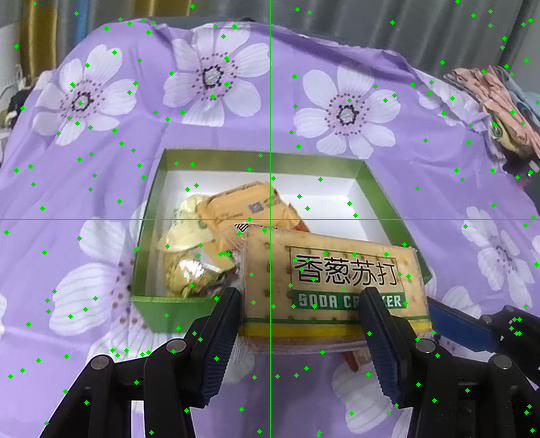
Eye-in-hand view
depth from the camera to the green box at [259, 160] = 0.343 m
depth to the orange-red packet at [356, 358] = 0.214 m
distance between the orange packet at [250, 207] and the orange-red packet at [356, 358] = 0.173 m
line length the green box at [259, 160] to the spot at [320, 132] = 0.264 m
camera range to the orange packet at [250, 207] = 0.266 m
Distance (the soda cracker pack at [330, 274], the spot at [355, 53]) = 0.529 m
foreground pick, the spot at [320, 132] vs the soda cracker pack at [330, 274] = The soda cracker pack at [330, 274]
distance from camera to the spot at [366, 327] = 0.097 m
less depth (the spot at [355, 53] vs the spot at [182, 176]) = The spot at [182, 176]
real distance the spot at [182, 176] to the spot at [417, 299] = 0.304 m
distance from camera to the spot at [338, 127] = 0.557 m
